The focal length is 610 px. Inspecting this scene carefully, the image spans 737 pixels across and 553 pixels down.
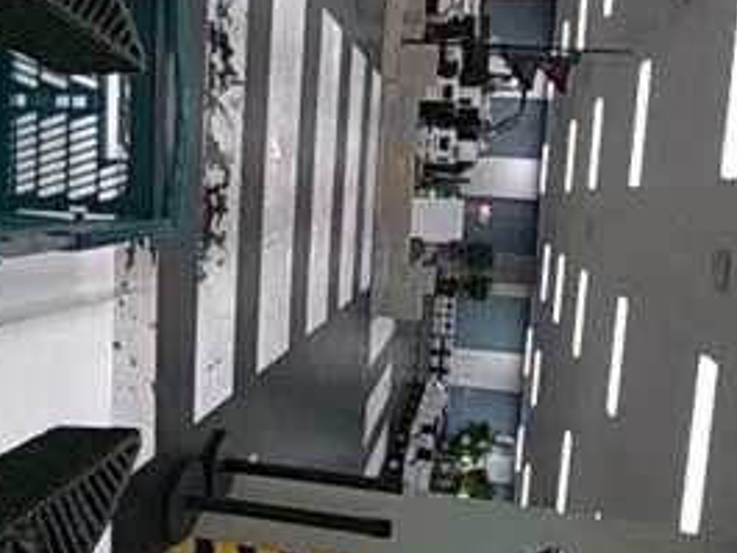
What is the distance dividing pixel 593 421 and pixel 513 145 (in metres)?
9.160

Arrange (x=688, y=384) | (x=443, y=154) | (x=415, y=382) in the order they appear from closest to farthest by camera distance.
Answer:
(x=688, y=384) < (x=443, y=154) < (x=415, y=382)

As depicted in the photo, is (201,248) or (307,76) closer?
(201,248)

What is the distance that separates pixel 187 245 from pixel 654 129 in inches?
191.64

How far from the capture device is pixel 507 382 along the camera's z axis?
50.704 feet

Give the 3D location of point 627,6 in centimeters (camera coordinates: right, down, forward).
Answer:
(301.5, -314.7, 683.7)

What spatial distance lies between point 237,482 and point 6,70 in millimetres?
3105

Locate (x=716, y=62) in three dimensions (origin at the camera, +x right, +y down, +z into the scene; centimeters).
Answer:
(247.5, -152.7, 418.7)

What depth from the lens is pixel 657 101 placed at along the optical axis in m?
5.539

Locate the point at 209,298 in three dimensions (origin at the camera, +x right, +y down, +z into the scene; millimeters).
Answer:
(-698, 96, 2676)

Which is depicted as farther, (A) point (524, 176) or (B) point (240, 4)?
(A) point (524, 176)

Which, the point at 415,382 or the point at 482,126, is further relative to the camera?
the point at 415,382

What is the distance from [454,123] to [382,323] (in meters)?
3.535

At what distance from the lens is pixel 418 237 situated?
9.321 metres

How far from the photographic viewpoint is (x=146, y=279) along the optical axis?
84.53 inches

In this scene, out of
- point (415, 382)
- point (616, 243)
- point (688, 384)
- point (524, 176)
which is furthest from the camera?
point (524, 176)

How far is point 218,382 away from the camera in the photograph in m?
2.854

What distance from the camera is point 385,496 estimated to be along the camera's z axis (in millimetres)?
3179

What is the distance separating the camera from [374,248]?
6720 millimetres

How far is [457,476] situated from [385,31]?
8078 millimetres

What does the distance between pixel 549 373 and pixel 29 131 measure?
11.145m

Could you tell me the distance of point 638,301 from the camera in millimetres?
5786

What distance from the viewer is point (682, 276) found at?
4.575 metres
